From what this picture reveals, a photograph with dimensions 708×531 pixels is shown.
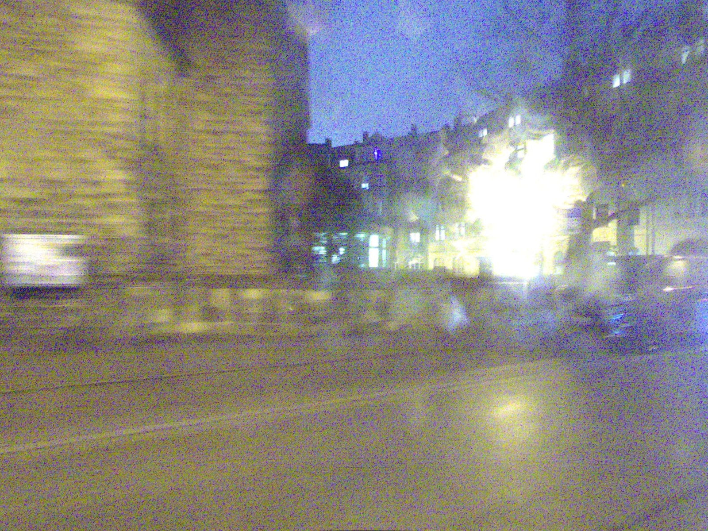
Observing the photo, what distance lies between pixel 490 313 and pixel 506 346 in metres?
3.17

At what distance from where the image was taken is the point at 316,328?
9.11 metres

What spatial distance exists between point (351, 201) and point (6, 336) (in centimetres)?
1147

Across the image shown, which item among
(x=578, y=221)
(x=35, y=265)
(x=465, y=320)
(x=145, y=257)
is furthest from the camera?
(x=578, y=221)

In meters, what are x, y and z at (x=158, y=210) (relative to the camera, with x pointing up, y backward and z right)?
(1.31, -11.04, -4.86)

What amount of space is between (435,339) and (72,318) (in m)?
7.31

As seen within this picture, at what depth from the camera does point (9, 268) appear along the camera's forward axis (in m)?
8.64

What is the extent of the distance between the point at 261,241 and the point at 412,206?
48.3 metres

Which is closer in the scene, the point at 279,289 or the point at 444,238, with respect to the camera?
the point at 279,289

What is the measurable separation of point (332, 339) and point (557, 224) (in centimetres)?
769

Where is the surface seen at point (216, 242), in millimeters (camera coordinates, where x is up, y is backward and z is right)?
(616, -12307, -3842)

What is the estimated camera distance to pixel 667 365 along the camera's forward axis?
21.9 feet

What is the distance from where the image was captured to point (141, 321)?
8978mm

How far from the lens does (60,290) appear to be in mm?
8882

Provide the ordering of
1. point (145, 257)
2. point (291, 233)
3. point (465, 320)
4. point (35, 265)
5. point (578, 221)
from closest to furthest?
point (35, 265) < point (145, 257) < point (465, 320) < point (578, 221) < point (291, 233)

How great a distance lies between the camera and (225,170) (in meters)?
12.3

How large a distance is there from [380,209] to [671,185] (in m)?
34.7

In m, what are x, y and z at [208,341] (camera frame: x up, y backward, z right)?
(-1.40, -8.42, -2.77)

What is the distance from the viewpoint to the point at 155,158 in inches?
423

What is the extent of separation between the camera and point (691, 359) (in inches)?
282

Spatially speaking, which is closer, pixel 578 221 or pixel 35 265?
pixel 35 265

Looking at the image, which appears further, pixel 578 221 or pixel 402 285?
pixel 578 221

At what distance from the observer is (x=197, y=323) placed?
9066 mm
